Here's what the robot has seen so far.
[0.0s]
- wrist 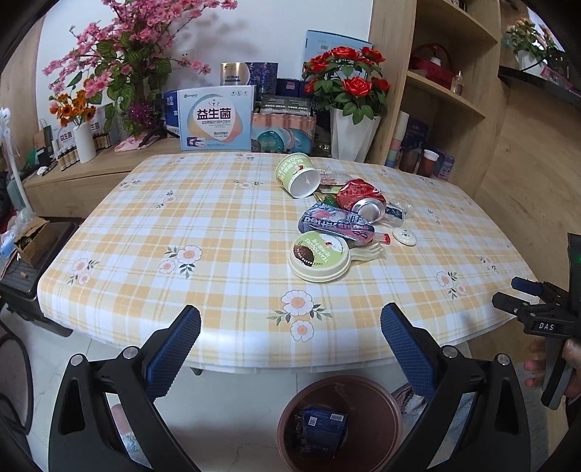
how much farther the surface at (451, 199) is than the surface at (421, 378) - 21.1 inches
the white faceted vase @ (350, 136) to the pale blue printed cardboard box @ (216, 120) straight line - 18.0 inches
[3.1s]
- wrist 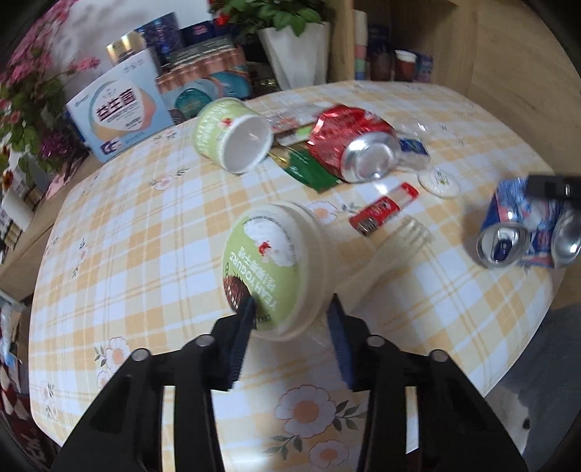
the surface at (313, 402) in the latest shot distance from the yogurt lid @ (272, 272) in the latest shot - 3.8 inches
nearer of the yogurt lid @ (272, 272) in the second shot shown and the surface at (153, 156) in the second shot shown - the yogurt lid @ (272, 272) in the second shot shown
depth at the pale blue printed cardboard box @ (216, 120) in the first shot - 25.9 inches
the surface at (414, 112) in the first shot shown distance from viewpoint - 32.5 inches
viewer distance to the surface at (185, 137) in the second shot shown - 13.6 inches
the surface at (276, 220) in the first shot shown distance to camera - 15.5 inches
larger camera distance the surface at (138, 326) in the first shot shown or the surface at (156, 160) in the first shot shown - the surface at (156, 160) in the first shot shown
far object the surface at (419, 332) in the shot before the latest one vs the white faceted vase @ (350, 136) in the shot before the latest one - the white faceted vase @ (350, 136) in the shot before the latest one
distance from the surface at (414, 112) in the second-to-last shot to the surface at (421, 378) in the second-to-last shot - 45.9 inches
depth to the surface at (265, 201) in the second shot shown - 8.8 inches
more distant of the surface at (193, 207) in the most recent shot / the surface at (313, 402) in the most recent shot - the surface at (193, 207) in the most recent shot
